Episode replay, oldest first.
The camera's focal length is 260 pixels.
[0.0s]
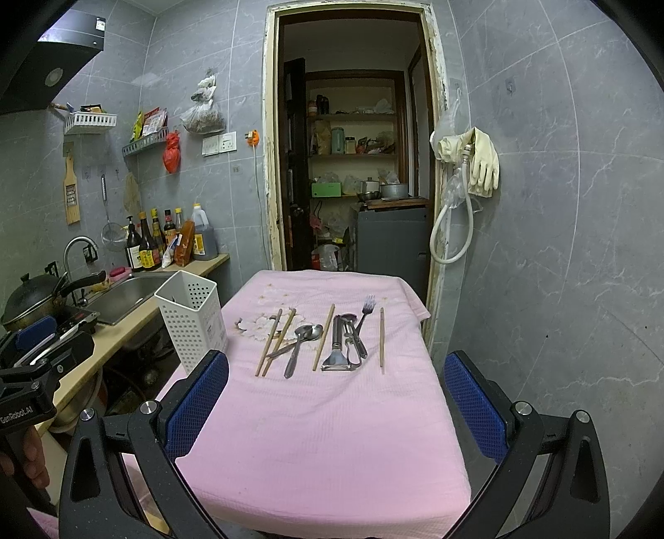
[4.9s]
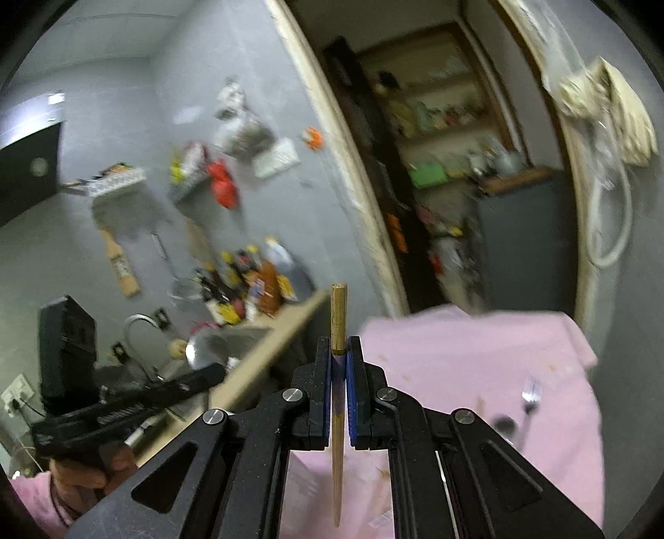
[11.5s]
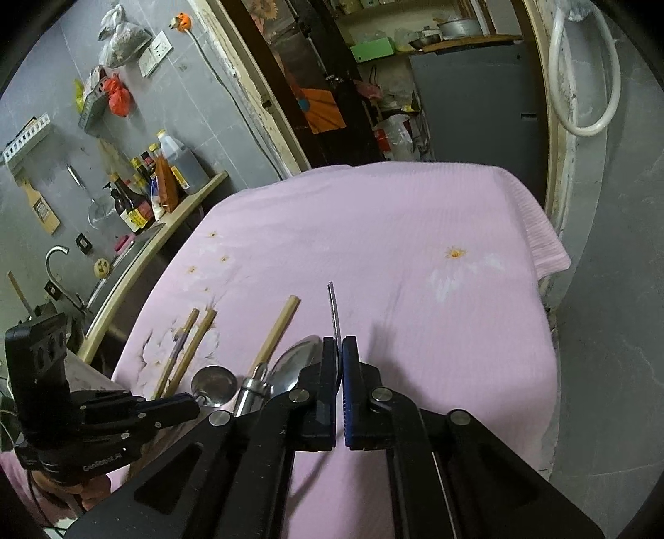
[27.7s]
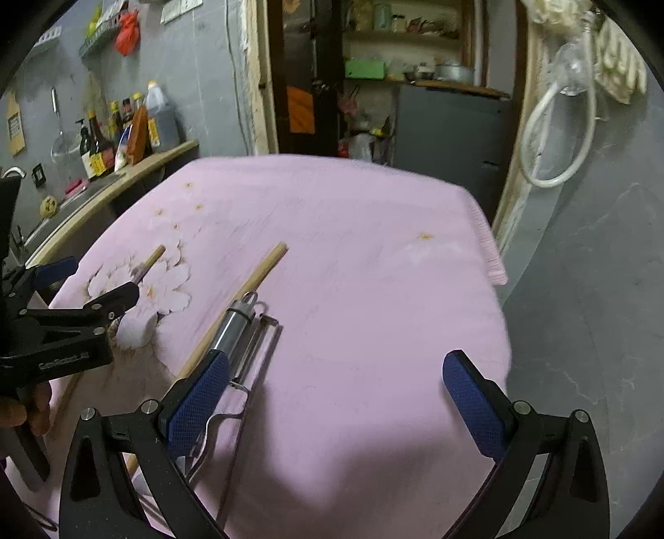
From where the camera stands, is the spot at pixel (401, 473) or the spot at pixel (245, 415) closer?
The spot at pixel (401, 473)
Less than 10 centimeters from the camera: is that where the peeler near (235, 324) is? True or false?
False
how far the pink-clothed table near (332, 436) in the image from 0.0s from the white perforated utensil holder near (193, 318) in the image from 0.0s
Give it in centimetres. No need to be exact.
27 centimeters
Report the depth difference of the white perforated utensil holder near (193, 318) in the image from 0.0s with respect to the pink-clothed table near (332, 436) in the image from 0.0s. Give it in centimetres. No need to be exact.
6 centimeters
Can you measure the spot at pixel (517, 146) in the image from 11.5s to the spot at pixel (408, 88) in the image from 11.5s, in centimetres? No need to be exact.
106 centimeters
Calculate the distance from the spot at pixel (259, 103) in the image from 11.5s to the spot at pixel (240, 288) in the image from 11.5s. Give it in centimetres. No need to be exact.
53 centimeters
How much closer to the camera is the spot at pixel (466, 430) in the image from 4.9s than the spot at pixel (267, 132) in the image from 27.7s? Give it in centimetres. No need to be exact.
55 centimeters
